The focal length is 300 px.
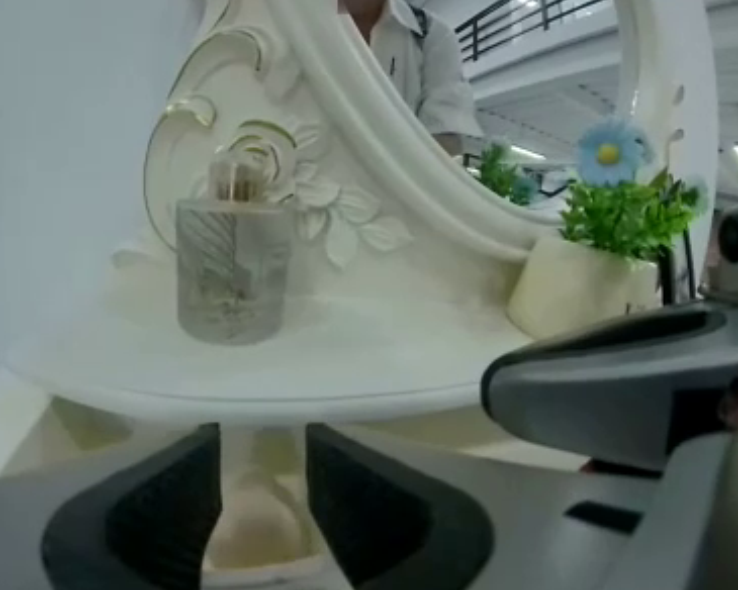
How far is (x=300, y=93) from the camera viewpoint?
0.192 meters

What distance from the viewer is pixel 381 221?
25.1 centimetres

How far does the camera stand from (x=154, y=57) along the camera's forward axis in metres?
0.170

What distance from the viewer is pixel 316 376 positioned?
0.500 ft

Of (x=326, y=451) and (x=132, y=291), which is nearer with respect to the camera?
(x=326, y=451)

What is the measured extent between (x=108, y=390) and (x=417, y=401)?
5.80 inches

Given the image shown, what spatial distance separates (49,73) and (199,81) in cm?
19.2

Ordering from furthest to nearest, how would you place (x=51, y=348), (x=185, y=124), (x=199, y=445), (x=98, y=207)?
(x=98, y=207)
(x=185, y=124)
(x=51, y=348)
(x=199, y=445)

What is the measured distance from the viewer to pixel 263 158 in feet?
0.605

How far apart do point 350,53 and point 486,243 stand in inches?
7.40

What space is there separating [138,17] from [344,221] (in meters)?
0.267

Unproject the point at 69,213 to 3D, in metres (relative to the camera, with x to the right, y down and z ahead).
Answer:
(-0.285, -0.079, 0.195)

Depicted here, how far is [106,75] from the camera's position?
0.165 metres

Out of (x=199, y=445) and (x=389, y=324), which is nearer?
(x=199, y=445)

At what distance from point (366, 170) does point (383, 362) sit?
0.145 meters

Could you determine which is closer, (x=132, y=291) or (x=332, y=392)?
(x=332, y=392)

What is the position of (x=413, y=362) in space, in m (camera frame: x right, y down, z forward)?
(0.027, 0.040, 0.186)

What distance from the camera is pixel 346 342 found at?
0.633 ft

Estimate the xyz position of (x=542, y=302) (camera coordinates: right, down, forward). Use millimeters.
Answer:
(137, 7, 244)

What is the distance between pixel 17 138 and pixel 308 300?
35.3 cm

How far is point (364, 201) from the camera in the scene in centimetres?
24.1

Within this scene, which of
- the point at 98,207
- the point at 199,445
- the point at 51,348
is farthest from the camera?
the point at 98,207

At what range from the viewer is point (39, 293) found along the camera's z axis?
206 mm
